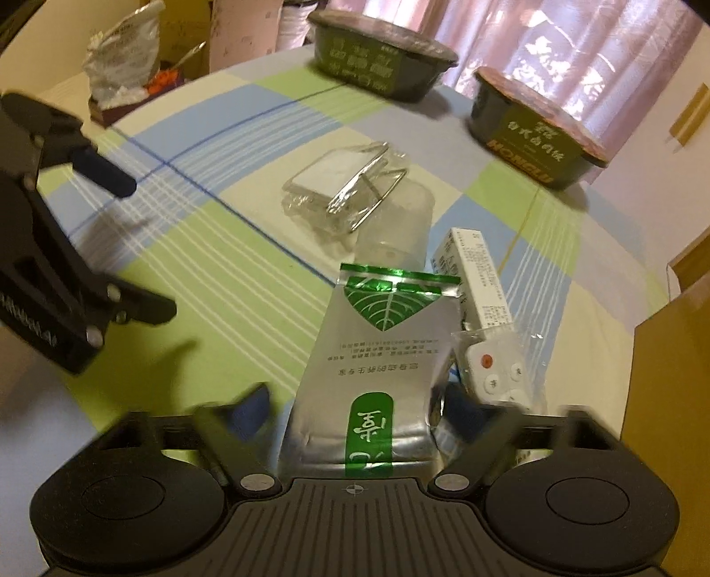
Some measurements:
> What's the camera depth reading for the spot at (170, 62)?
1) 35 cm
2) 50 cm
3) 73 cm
3
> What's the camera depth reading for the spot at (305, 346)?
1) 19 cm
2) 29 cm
1
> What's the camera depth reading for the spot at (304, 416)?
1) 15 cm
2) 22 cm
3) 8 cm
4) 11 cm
4
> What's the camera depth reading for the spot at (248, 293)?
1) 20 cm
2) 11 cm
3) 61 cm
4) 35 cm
1
